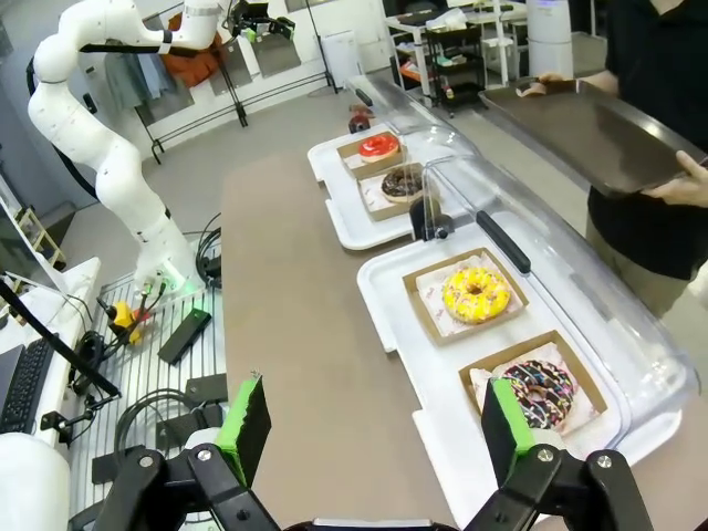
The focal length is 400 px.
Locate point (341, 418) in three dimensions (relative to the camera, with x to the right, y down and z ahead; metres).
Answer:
(-0.018, 0.186, 0.500)

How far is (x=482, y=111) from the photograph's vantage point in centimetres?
290.3

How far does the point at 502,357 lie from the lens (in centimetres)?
47.4

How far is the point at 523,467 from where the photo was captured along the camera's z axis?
3.35 inches

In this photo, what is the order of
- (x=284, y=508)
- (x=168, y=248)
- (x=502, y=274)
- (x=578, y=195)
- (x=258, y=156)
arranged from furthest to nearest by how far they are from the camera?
(x=258, y=156)
(x=578, y=195)
(x=168, y=248)
(x=502, y=274)
(x=284, y=508)

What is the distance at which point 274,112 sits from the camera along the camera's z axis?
13.233 ft

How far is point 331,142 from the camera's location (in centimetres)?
101.7

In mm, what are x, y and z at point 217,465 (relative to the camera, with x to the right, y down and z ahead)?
(-34, 47, 88)

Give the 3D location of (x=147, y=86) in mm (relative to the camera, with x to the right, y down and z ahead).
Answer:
(-2148, -1955, 3449)

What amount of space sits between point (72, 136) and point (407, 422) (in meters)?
0.842

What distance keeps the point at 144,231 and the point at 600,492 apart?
1.008 meters

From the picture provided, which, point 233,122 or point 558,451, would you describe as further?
point 233,122

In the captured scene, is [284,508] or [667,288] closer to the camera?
[284,508]

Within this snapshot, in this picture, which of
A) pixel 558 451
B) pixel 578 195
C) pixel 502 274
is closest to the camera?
pixel 558 451

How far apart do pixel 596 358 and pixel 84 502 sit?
0.912 m

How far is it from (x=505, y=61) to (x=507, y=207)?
3.331 metres

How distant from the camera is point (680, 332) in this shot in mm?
1247

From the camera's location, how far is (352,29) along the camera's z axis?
12.166 feet

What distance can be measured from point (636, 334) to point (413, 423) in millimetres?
288

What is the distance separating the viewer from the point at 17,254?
31.62 inches

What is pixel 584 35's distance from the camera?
4058 mm

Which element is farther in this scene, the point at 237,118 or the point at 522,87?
the point at 237,118

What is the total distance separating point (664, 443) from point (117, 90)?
4.536 metres
